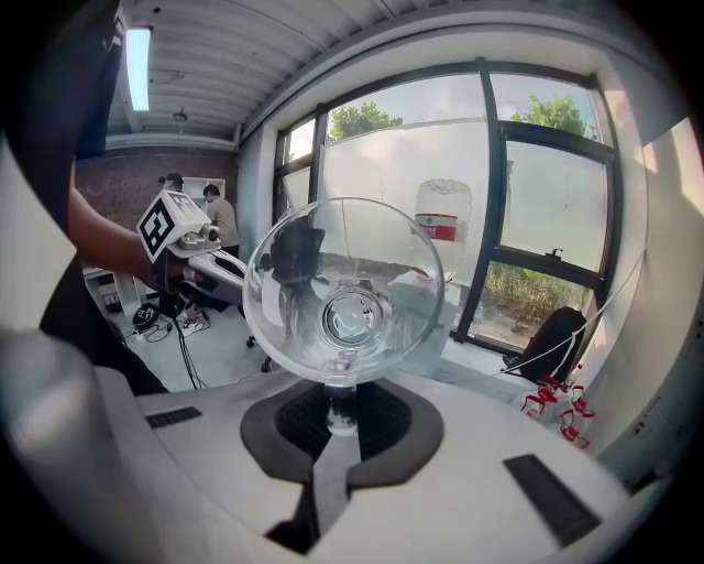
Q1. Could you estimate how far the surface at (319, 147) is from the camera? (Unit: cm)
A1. The depth is 160.2 centimeters.

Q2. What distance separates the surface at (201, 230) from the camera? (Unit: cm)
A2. It's 18.9 centimeters away.

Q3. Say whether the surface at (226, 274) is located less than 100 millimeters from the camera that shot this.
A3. nope

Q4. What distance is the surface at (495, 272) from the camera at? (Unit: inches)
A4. The depth is 35.5 inches.

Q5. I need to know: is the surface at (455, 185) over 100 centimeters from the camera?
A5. nope

